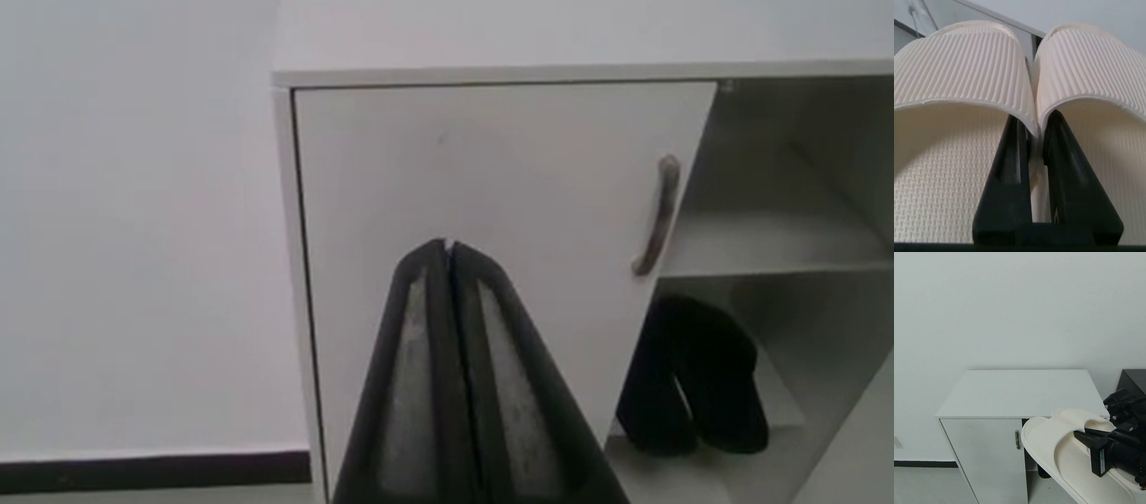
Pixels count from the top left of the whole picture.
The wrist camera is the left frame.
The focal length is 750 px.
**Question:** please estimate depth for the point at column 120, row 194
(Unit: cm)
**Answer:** Approximately 71.4 cm

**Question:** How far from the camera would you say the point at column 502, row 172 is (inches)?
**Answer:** Approximately 17.3 in

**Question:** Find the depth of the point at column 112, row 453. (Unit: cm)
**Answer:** Approximately 94.6 cm

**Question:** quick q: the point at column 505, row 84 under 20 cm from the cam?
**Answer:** No

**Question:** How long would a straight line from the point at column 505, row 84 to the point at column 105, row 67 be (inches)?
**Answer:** Approximately 16.1 in

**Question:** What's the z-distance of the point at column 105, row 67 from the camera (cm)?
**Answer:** Approximately 64.1 cm

